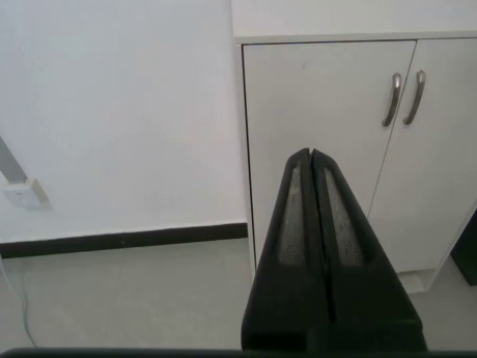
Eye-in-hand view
**How wide is the plugged wall socket at (25,193), so I know how far to open the claw?**
3.5 inches

**distance from camera to the handle at (421,77)?**
20.8 inches

**distance from the plugged wall socket at (25,193) to the handle at (421,77)?**
39.8 inches

